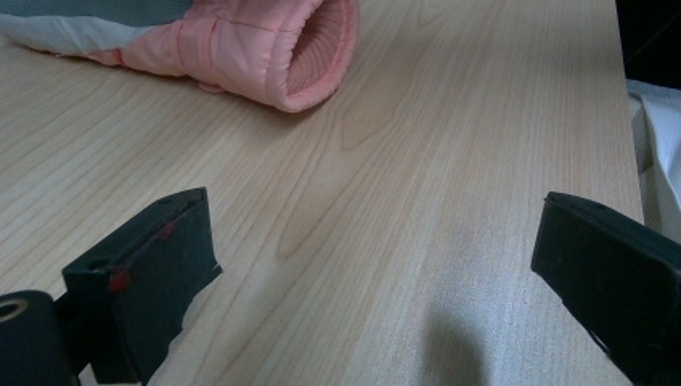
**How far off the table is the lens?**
4.4 in.

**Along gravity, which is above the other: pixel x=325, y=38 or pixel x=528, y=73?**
Pixel x=325, y=38.

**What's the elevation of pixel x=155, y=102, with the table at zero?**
0.0 in.

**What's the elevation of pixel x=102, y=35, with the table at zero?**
0.8 in.

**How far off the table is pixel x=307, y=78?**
0.6 in.

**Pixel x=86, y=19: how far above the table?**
1.0 in.

